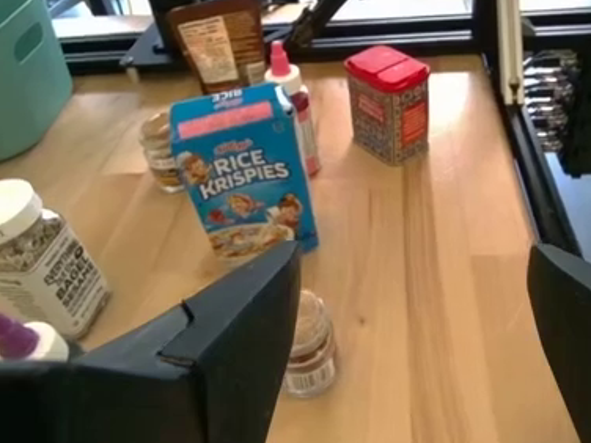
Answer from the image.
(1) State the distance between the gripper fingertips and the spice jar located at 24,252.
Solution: approximately 27.1 cm
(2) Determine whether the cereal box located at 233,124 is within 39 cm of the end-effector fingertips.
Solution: yes
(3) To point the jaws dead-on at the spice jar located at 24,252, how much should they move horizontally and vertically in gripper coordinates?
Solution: left 20.5 cm, down 8.3 cm
